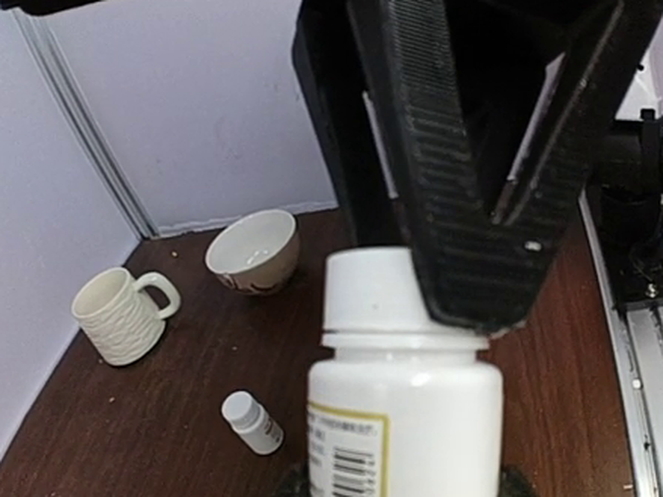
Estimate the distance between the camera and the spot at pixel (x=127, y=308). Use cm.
57.8 cm
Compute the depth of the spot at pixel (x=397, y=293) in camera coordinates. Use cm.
7.4 cm
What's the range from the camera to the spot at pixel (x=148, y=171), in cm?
84.1 cm
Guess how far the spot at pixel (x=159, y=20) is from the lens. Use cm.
65.9 cm
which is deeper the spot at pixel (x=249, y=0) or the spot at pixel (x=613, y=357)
The spot at pixel (x=249, y=0)
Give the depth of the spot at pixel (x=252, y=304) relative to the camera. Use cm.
60.6 cm
